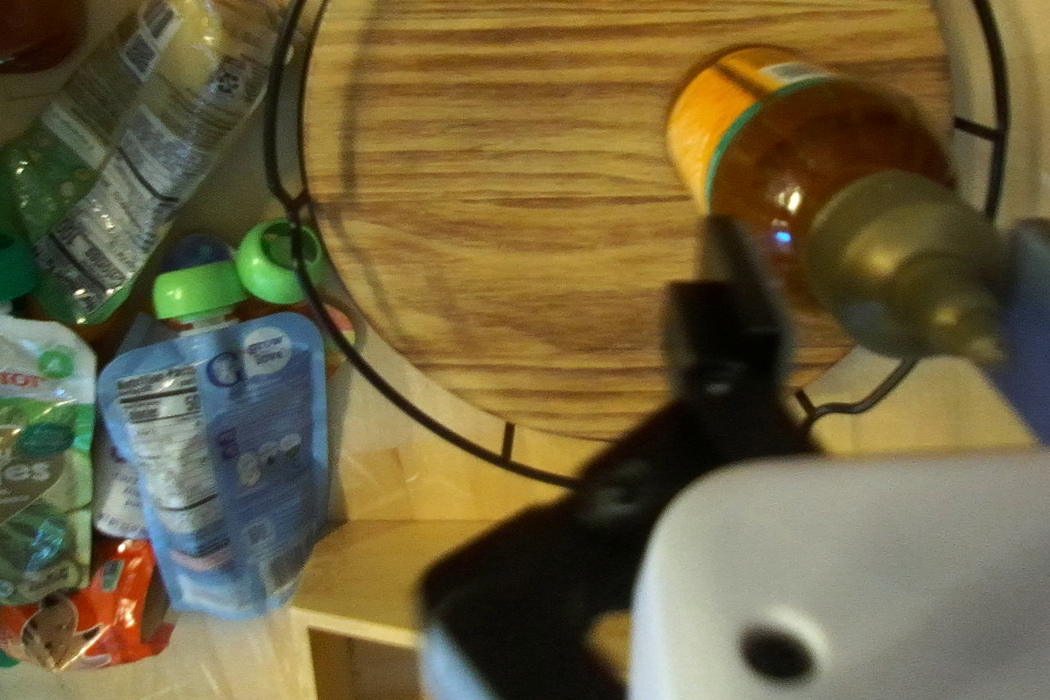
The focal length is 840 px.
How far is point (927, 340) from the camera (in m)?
0.14
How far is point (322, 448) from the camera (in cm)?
35.9
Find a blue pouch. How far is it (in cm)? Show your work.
Location: (210, 397)
Edge pixels: (142, 495), (327, 450)
Span in the image = √((327 − 142)² + (495 − 450)²) = 190 px
Real span ≈ 7.3 cm
Depth = focal length × real span / span in the image = 840 × 7.3 / 190 = 32.3 cm
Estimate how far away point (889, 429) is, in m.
0.36
